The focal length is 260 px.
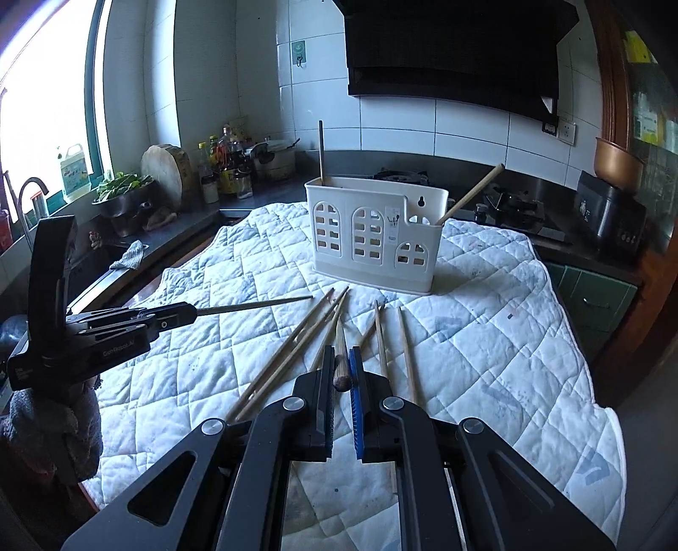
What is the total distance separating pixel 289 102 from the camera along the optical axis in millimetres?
1006

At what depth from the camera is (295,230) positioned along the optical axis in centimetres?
56.5

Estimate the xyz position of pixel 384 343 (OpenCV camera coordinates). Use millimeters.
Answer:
(54, 63, 295)

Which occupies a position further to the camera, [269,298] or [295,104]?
[295,104]

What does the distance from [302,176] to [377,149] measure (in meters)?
0.363

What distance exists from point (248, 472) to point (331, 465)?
0.569 ft

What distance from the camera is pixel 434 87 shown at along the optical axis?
740 millimetres

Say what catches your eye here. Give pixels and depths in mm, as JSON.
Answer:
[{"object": "stove", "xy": [509, 204], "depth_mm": 712}, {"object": "round wooden board", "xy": [163, 168], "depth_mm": 733}, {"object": "white utensil holder", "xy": [375, 240], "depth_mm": 344}]

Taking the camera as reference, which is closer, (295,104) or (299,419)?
(299,419)

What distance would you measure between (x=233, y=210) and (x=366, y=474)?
2.826 feet

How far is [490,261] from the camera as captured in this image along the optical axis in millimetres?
434

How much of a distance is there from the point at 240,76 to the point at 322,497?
5.238 feet

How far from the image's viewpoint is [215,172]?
0.887 meters

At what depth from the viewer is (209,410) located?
0.223m

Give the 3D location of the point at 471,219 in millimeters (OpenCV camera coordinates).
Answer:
(391, -204, 677)

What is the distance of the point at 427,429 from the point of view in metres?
0.063

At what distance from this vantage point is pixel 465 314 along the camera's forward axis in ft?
1.066

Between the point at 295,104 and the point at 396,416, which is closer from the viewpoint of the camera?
the point at 396,416
